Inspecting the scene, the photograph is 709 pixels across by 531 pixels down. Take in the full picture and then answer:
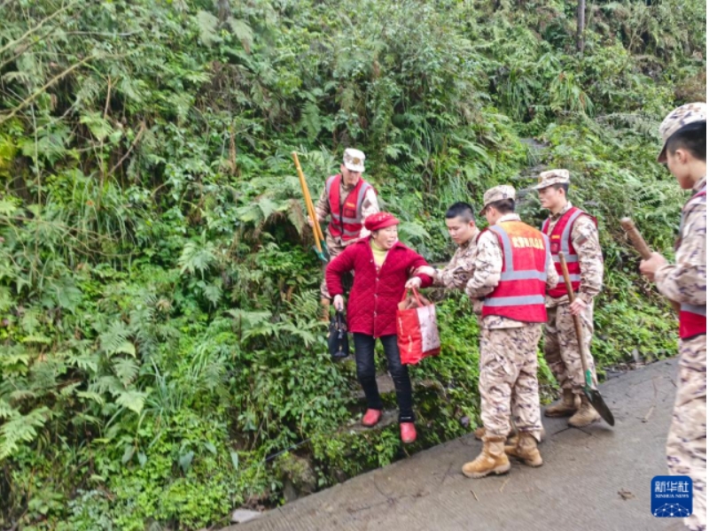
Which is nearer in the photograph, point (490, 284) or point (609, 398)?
point (490, 284)

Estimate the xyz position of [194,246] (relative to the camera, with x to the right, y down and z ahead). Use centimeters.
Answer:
(-190, -23, 571)

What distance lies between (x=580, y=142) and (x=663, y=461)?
7490 millimetres

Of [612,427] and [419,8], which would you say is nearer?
[612,427]

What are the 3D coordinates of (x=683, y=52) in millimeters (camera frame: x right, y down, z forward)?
(9820, -6357, 14328)

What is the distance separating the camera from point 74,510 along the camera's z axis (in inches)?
150

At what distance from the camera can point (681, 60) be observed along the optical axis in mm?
14086

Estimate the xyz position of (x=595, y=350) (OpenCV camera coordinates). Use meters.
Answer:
(3.06, 1.09, 6.12)

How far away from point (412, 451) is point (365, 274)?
1692 mm

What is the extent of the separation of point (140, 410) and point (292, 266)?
2.34 meters

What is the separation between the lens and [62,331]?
4734 mm

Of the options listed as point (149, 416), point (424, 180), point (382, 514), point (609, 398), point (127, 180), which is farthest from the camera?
point (424, 180)

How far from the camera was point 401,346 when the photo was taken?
13.6ft

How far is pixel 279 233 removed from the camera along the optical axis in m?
6.16

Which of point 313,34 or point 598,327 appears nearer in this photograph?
point 598,327

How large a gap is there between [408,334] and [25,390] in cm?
332

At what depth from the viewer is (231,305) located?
18.1ft

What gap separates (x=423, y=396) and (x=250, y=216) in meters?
2.98

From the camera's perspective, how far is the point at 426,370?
5117 millimetres

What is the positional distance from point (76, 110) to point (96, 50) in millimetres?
902

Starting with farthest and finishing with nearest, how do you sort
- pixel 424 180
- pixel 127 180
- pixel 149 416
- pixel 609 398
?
pixel 424 180
pixel 127 180
pixel 609 398
pixel 149 416

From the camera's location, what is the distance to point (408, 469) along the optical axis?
4.16 meters

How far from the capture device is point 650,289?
752 cm
